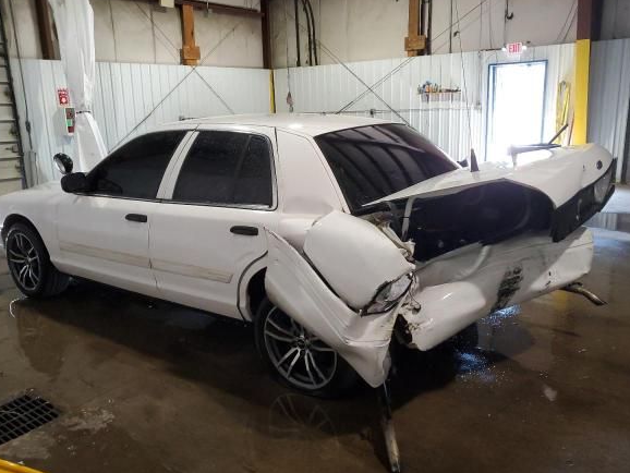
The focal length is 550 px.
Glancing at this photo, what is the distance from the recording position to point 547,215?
3149 mm

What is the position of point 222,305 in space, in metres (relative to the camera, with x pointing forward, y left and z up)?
(3.34, 0.56, -0.42)

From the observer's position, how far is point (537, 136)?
981cm

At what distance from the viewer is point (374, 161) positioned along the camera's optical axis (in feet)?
10.7

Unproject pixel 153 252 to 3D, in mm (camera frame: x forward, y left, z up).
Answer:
(3598, 1070, -104)

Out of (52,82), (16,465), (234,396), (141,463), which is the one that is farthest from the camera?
(52,82)

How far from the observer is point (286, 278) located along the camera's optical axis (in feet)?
8.89

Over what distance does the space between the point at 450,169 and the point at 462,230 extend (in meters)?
0.59

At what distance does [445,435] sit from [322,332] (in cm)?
81

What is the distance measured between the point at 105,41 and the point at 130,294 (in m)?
8.04

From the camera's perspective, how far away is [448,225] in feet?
10.6

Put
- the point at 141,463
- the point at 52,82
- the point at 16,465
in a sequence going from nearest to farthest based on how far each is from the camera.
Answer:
the point at 16,465, the point at 141,463, the point at 52,82

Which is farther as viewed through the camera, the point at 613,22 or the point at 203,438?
the point at 613,22

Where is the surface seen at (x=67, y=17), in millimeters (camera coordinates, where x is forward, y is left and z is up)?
(8337, 3827, 3372)

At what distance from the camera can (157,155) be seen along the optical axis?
3.75 m

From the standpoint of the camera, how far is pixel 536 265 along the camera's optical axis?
314 cm

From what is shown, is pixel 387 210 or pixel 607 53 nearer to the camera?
pixel 387 210

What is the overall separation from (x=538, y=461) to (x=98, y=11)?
10.7 m

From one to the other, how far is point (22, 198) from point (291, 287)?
3113 mm

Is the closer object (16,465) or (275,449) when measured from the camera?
(16,465)

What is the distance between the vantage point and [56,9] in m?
8.39

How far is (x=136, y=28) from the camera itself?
1087 centimetres

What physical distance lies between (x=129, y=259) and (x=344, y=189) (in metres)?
1.72
